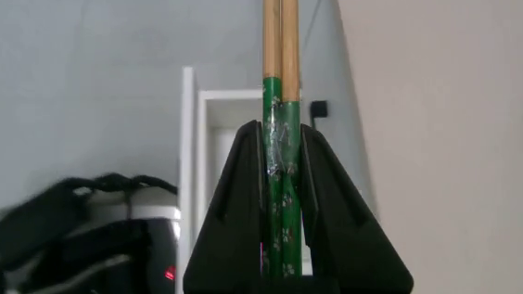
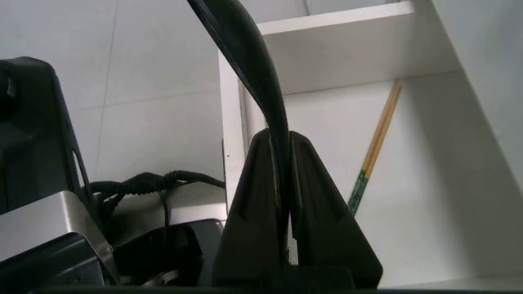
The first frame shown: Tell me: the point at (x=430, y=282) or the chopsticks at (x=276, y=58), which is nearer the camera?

In the depth comparison of the point at (x=430, y=282) and the chopsticks at (x=276, y=58), the closer one is the chopsticks at (x=276, y=58).

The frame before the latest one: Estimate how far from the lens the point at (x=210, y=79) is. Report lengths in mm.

From where the picture was taken, the point at (x=210, y=79) is about 1164 millimetres away.

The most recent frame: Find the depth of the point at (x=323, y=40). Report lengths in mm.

The point at (x=323, y=40) sits 323 millimetres from the camera.

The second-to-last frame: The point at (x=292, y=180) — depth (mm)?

From the look of it, the point at (x=292, y=180) is 108 millimetres from the camera.

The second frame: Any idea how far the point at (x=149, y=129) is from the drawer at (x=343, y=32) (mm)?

The drawer at (x=343, y=32) lies at a distance from the point at (x=149, y=129) of about 754 millimetres.

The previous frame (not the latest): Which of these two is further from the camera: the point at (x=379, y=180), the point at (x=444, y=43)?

Between the point at (x=379, y=180) and the point at (x=444, y=43), the one lying at greater depth is the point at (x=444, y=43).

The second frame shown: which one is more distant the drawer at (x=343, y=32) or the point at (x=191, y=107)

Given the drawer at (x=343, y=32) and the point at (x=191, y=107), the farther one from the lens is the point at (x=191, y=107).

